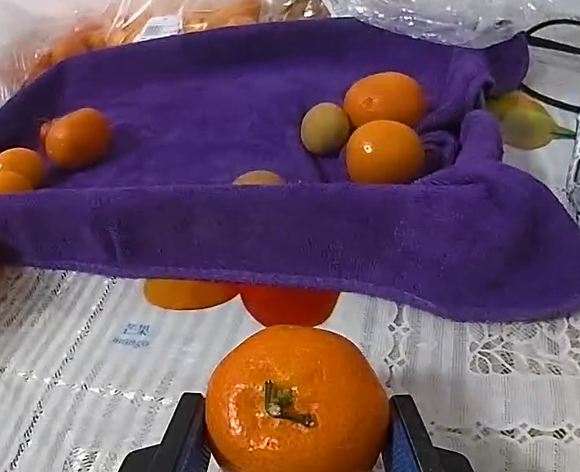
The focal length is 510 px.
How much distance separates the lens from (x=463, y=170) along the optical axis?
0.160m

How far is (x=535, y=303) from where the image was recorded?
154 millimetres

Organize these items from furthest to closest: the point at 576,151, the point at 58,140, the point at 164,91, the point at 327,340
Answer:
the point at 164,91 → the point at 58,140 → the point at 576,151 → the point at 327,340

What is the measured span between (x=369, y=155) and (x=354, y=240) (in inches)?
1.98

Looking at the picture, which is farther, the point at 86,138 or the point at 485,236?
the point at 86,138

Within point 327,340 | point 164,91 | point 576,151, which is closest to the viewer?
point 327,340

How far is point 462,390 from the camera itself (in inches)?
5.60

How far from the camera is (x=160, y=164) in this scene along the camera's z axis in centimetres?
27.2

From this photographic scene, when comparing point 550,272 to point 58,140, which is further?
point 58,140

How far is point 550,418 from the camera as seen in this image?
5.01 inches

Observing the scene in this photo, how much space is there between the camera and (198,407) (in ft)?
0.352

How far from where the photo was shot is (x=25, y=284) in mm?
223

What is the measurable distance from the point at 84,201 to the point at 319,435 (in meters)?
0.147

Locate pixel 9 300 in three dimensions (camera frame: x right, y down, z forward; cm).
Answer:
(-13.5, 2.9, 21.6)

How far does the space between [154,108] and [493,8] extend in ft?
0.768

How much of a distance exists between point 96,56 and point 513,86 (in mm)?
319

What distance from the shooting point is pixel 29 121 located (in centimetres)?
34.8

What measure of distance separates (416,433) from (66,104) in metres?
0.380

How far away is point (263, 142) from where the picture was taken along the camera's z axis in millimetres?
267

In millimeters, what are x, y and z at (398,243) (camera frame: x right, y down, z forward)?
(35, 2, 164)

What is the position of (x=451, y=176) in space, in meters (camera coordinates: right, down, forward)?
(0.053, -0.020, 0.162)

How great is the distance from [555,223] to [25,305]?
8.76 inches

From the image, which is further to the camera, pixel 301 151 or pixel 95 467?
pixel 301 151
